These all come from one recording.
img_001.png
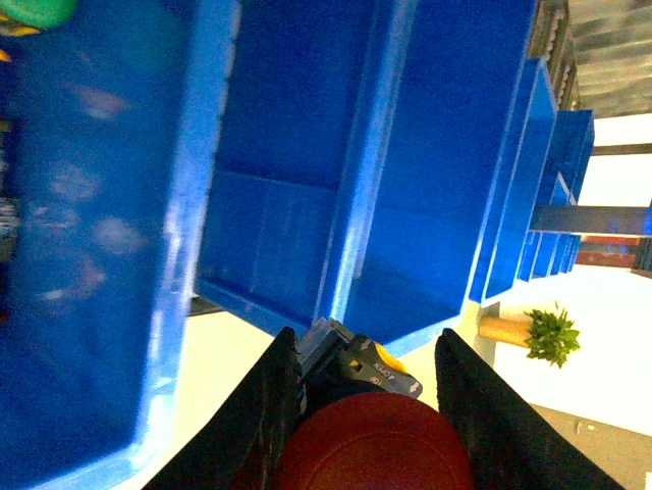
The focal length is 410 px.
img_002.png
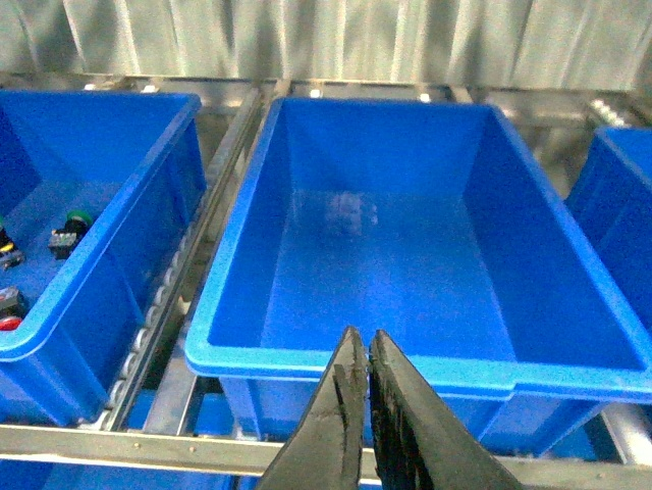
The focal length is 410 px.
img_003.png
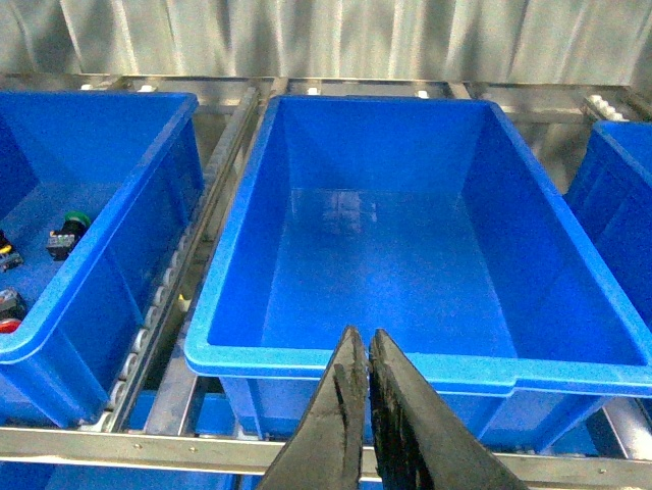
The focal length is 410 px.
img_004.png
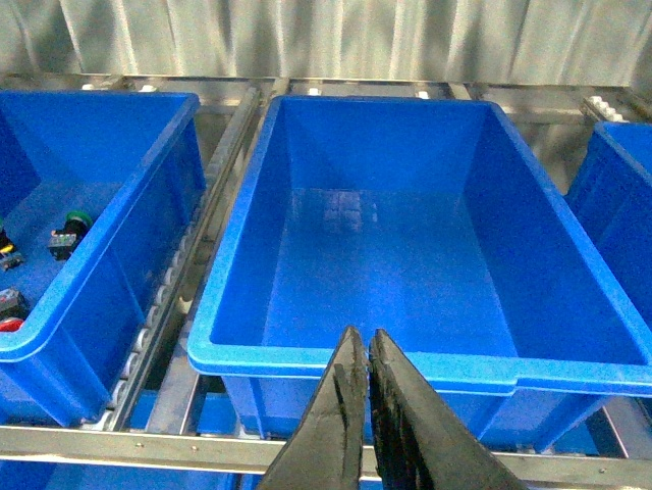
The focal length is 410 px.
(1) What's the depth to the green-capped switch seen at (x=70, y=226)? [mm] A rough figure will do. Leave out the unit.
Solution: 611
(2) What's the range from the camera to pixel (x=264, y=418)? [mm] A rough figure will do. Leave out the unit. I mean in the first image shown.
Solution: 67
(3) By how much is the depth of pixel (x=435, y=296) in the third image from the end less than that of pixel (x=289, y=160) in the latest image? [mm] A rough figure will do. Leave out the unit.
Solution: 157
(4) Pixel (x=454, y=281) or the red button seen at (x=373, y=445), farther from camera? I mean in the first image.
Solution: pixel (x=454, y=281)
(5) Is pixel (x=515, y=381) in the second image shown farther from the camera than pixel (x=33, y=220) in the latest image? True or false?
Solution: False.
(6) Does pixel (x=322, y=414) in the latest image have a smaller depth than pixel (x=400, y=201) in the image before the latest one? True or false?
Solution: True.
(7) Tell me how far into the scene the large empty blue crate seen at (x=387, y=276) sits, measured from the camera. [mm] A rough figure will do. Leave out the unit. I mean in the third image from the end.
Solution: 595
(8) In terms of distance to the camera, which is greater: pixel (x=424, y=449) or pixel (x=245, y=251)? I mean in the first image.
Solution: pixel (x=245, y=251)
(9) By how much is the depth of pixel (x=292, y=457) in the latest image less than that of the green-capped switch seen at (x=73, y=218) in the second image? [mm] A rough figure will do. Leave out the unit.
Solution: 559
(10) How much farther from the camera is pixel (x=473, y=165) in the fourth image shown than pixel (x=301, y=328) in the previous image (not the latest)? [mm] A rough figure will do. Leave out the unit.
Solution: 171
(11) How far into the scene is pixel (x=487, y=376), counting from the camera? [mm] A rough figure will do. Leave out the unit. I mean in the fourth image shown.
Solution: 282
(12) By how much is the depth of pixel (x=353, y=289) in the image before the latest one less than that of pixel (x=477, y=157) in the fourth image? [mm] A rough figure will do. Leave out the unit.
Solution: 110
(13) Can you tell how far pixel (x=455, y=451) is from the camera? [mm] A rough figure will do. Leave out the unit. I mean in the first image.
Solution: 68
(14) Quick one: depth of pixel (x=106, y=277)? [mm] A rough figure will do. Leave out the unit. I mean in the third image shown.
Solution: 408
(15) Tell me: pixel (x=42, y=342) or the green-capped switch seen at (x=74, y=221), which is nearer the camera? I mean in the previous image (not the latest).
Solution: pixel (x=42, y=342)
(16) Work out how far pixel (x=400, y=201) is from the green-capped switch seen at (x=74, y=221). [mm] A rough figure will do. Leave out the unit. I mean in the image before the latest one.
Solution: 536
